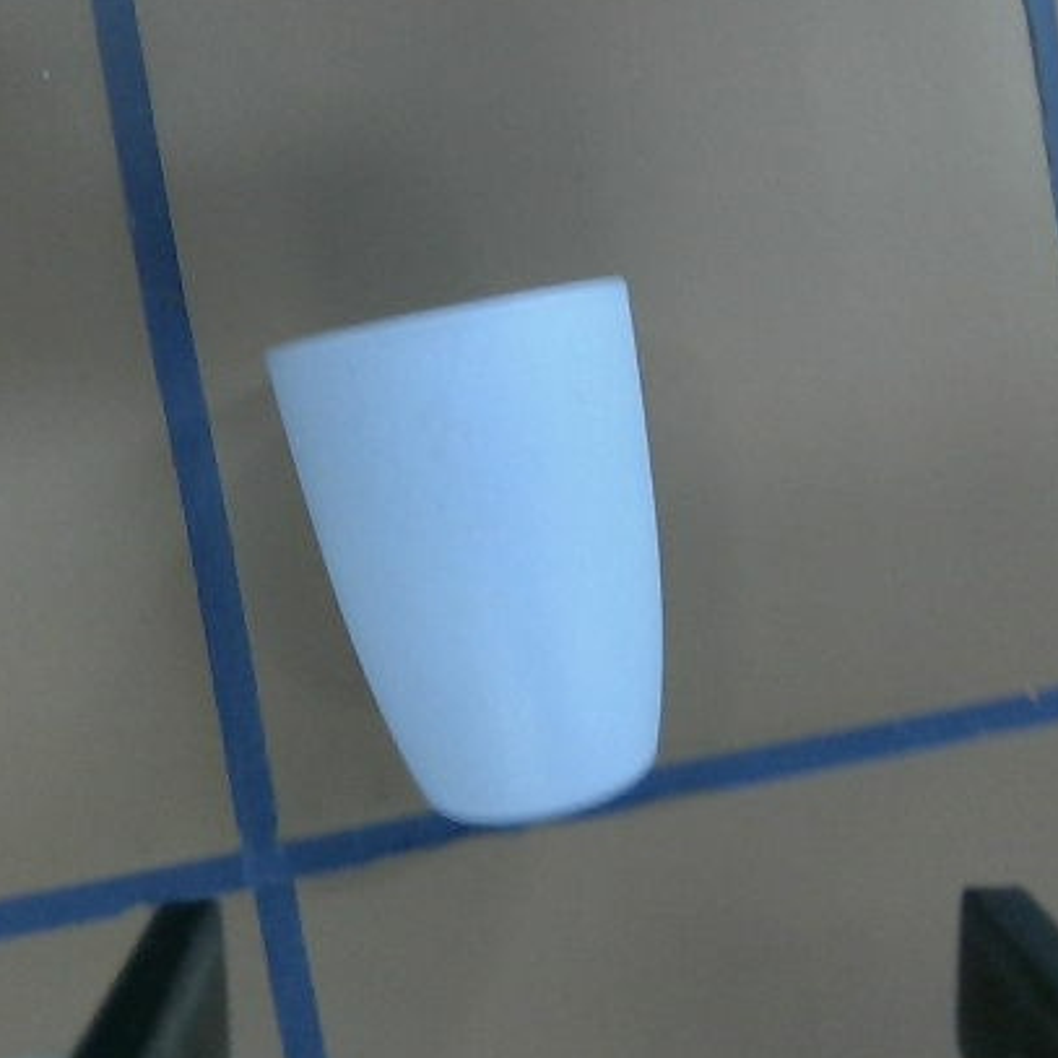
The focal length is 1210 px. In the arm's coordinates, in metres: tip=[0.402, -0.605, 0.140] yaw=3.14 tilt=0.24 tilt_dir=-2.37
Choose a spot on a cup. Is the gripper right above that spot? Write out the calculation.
Cup: at (469, 438)
Where the gripper would land: (477, 787)
Error right in the picture: about -0.004 m
Error up in the picture: about 0.072 m
Picture right, in the arm's axes = (cos(yaw), sin(yaw)) = (cos(3.14), sin(3.14)) = (-1.000, 0.002)
Picture up, in the arm's axes = (-sin(yaw), cos(yaw)) = (-0.002, -1.000)
Move = error right * picture right + error up * picture up = -0.004 * (-1.000, 0.002) + 0.072 * (-0.002, -1.000) = (0.004, -0.072) m
Target = tip + move = (0.402, -0.605) + (0.004, -0.072) = (0.406, -0.677) m
Length of the move = sqrt(0.004^2 + (-0.072)^2) = 0.072 m
Lined up (within 0.02 m)? 0.072 >= 0.02, so no
